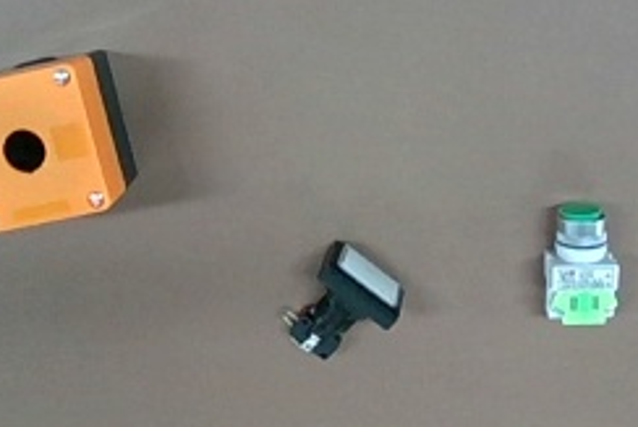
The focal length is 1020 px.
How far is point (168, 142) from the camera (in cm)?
57.5
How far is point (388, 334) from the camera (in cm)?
59.9
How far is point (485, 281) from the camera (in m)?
0.591
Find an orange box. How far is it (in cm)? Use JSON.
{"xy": [40, 148], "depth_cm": 51.9}
